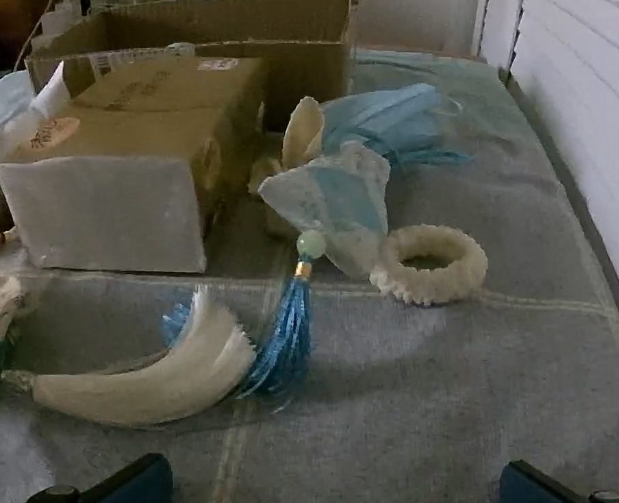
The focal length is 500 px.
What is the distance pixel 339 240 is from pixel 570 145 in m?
0.231

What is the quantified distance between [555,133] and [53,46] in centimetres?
38.6

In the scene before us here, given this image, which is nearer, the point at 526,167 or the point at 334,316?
the point at 334,316

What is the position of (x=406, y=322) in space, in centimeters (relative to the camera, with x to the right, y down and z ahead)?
(3.8, 2.7, 19.6)

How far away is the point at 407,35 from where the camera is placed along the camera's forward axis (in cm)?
97.9

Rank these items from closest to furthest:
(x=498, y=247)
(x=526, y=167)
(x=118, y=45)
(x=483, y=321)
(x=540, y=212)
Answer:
(x=483, y=321) < (x=498, y=247) < (x=540, y=212) < (x=526, y=167) < (x=118, y=45)

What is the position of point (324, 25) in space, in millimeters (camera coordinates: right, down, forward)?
(10, -191, 400)

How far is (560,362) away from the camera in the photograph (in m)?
0.177

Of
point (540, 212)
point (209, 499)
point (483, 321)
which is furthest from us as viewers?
point (540, 212)

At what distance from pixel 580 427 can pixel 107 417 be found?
0.166 meters

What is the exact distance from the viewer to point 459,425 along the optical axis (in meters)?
0.158

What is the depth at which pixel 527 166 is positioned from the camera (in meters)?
0.283

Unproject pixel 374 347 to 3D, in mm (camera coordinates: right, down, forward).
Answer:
(24, 36, 186)

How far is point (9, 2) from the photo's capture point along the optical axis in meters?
0.783

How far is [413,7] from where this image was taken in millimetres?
936

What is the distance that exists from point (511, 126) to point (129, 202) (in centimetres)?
26.6

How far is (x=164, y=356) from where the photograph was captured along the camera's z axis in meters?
0.186

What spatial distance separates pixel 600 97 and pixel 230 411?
0.277 m

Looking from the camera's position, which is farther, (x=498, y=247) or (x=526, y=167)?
(x=526, y=167)

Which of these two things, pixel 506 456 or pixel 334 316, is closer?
pixel 506 456

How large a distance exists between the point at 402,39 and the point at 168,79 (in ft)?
2.792

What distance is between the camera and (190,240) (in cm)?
20.8

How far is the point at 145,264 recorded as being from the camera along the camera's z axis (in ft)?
0.718
